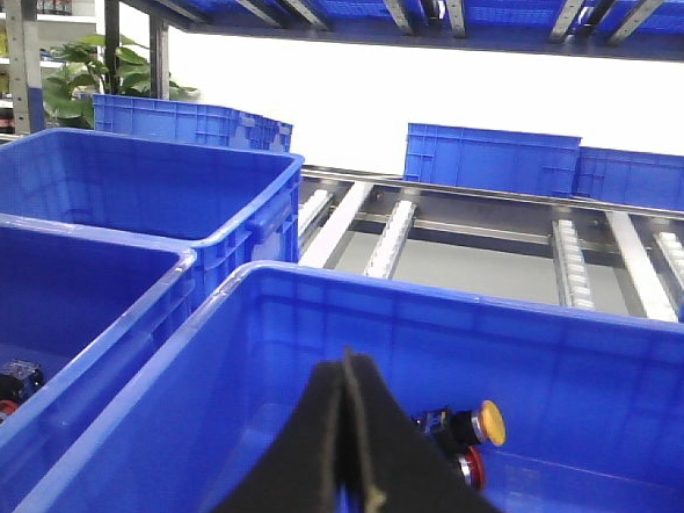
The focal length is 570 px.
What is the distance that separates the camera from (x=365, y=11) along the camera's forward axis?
1.829 metres

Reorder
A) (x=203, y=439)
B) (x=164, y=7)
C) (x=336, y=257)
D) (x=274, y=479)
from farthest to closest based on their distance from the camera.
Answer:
(x=164, y=7) > (x=336, y=257) > (x=203, y=439) > (x=274, y=479)

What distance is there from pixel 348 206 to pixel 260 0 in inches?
42.82

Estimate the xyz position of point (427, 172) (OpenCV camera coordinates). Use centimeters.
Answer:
(22.0, -21.7, 147.3)

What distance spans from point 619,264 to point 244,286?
70.9cm

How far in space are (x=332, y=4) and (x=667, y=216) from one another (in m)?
1.177

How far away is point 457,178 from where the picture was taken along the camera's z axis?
1464 mm

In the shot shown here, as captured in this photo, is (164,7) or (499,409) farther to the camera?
(164,7)

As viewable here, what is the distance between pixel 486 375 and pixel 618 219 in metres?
0.662

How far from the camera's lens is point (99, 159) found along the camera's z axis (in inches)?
35.32

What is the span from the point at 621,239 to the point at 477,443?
598 mm

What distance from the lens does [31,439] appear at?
347 millimetres

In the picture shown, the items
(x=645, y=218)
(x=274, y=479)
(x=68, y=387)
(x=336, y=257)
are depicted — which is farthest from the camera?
(x=645, y=218)

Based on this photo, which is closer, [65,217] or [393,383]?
[393,383]

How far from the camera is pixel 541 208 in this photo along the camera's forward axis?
1082 mm

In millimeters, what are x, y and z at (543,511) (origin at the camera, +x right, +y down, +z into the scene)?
(168, 213, 490)

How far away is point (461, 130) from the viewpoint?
4.692 feet

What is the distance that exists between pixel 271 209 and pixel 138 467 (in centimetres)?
37.7

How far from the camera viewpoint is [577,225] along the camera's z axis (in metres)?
1.075

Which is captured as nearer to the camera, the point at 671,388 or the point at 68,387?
the point at 68,387

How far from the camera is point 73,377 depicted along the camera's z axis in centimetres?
37.8

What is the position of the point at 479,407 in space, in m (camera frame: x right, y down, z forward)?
(0.121, 0.133, 0.510)

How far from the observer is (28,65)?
148.7 cm
